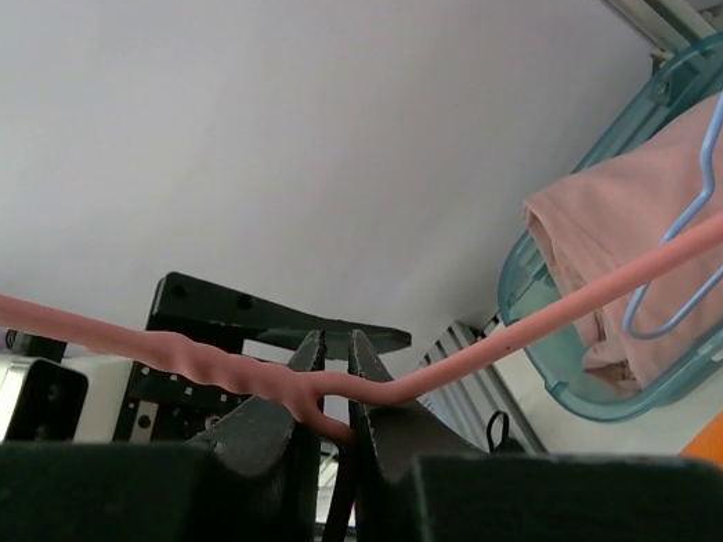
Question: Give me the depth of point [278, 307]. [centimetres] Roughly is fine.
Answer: 26 centimetres

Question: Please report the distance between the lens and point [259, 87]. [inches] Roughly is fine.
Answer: 22 inches

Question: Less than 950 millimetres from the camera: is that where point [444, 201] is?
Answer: yes

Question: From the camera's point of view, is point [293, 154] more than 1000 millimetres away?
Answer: no

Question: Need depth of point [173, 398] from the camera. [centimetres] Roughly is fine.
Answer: 25 centimetres

